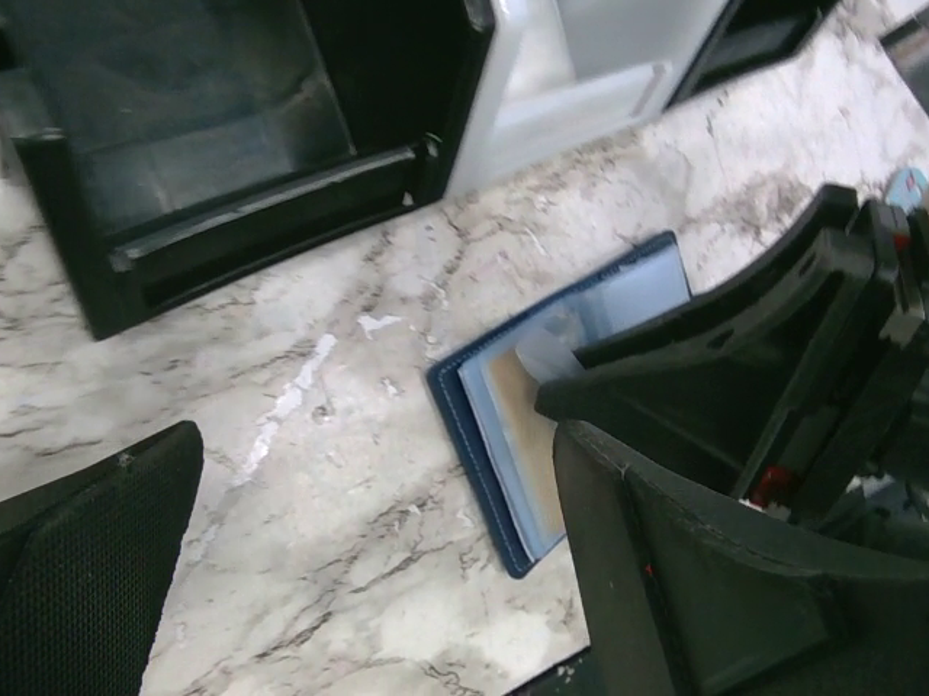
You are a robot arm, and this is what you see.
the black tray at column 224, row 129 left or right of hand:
left
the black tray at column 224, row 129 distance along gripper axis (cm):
11
